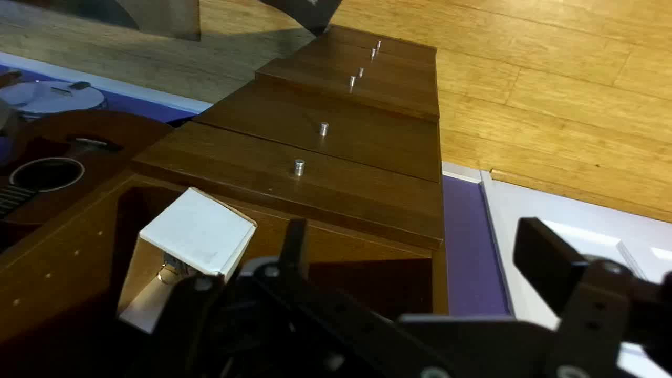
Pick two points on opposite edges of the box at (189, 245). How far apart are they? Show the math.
Real size: about 17.7 cm
Endpoints: (145, 331), (214, 198)
Apparent size = sqrt((214 - 145)^2 + (331 - 198)^2) = 150 px
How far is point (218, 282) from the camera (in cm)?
11.0
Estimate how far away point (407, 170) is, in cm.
52.8
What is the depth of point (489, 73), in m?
1.28
